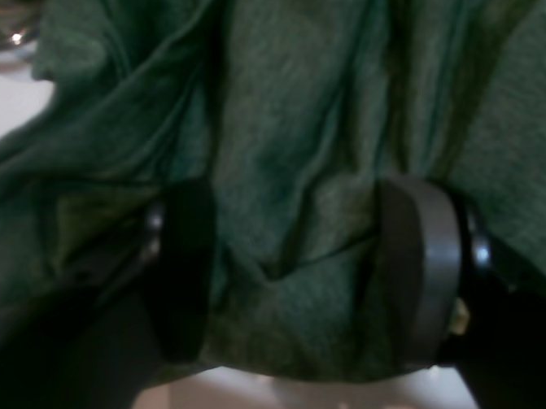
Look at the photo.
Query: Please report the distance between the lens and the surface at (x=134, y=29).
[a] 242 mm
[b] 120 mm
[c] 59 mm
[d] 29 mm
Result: [b]
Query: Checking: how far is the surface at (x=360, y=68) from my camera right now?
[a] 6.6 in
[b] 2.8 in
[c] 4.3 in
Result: [c]
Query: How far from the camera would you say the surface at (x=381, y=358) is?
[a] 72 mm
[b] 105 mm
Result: [b]
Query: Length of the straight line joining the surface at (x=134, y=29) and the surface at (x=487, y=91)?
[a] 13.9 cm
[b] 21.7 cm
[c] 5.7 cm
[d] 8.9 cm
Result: [d]
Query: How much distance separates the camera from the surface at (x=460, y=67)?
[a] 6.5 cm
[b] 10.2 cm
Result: [b]
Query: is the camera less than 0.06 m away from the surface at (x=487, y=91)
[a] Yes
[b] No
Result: [b]
